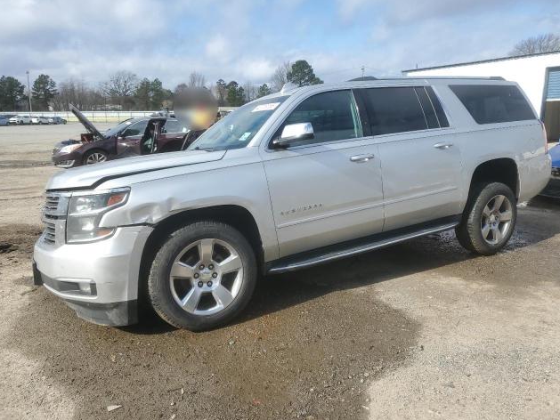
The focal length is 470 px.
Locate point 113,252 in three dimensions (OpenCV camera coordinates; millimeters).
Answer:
(-1143, 290, 3208)

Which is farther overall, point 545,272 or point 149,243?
point 545,272

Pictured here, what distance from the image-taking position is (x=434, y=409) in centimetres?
266

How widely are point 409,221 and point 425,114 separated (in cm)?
111

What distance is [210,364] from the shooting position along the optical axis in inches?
127

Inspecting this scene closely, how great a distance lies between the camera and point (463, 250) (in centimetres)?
562

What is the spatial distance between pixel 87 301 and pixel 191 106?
4721mm

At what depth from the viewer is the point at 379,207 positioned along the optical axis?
4.33 metres

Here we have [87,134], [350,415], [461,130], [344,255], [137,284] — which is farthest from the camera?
[87,134]

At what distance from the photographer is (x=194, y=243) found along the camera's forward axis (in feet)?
11.5

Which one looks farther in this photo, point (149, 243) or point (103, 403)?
point (149, 243)

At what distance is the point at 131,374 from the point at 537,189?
5029mm

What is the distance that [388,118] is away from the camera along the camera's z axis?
4.50 m

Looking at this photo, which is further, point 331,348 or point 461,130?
point 461,130

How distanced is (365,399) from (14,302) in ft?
10.9

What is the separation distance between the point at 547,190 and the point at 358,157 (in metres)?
5.27

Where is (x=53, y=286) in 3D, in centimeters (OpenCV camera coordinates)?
(-167, 56, 344)

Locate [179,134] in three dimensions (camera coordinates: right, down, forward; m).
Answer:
(-2.70, -2.02, 12.54)

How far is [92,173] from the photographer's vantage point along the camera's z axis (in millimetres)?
3408

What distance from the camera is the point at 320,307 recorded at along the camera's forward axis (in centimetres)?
407

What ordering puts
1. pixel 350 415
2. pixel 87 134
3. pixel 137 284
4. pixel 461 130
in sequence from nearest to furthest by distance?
pixel 350 415
pixel 137 284
pixel 461 130
pixel 87 134

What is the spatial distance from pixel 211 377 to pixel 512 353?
6.77 ft

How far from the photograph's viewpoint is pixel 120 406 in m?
2.79
